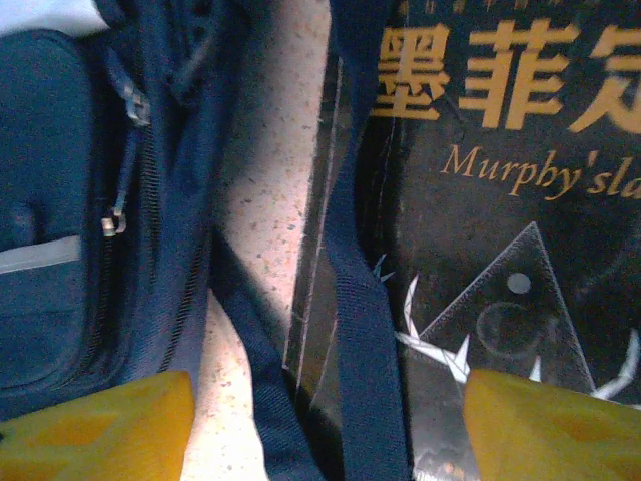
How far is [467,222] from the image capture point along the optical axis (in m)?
0.116

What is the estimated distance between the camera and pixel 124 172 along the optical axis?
0.507 ft

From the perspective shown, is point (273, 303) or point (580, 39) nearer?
point (580, 39)

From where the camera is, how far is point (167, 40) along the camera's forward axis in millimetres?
131

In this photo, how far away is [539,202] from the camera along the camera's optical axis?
106 mm

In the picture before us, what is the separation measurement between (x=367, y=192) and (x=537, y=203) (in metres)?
0.051

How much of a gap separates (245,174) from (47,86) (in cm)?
8.8

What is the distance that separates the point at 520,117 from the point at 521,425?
7.9cm

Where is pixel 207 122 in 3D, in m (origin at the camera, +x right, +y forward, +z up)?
(-0.038, 0.130, 0.040)

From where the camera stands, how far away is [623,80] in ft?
0.311

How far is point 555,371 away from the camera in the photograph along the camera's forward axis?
0.353 ft

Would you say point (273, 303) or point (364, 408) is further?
point (273, 303)

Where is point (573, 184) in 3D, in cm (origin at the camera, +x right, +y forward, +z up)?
(6.6, 10.2, 1.6)

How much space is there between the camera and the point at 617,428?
0.065m

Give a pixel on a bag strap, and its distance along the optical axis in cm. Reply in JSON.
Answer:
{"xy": [361, 352], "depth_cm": 13.2}

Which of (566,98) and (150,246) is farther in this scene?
(150,246)

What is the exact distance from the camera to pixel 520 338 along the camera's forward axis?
0.112m

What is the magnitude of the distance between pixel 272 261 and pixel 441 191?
0.080m
